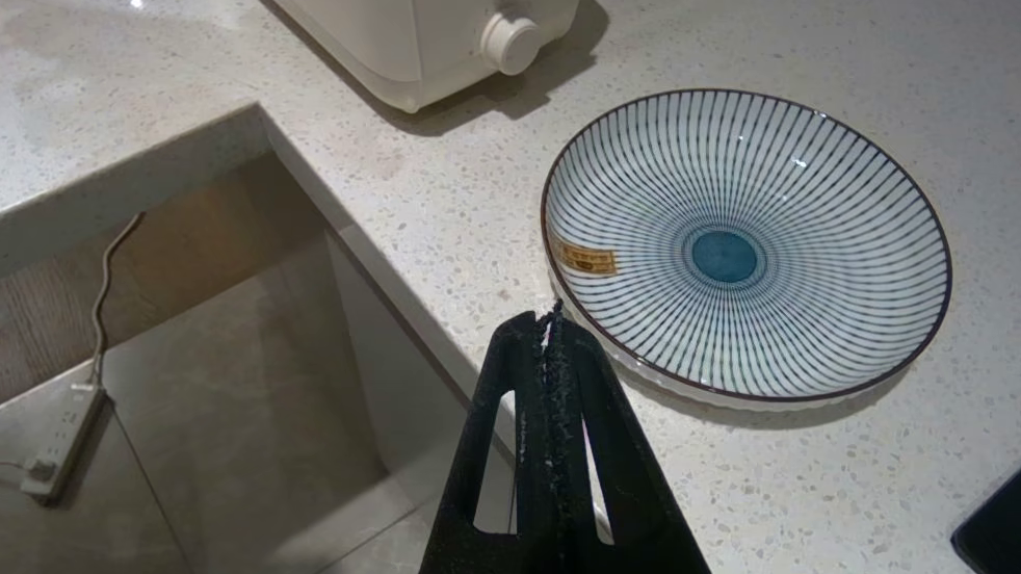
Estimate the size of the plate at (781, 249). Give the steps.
True size: about 18.3 cm
Opposite edges: (546, 249), (948, 249)
Size in pixels = 948 - 546 = 402 px
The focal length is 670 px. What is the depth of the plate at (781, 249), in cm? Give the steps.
Depth = focal length * true size / size in pixels = 670 * 18.3 / 402 = 30.5 cm
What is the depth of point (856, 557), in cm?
26.7
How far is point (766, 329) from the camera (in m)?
0.308
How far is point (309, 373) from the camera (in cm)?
130.1
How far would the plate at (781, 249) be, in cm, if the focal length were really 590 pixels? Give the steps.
Depth = focal length * true size / size in pixels = 590 * 18.3 / 402 = 26.9 cm
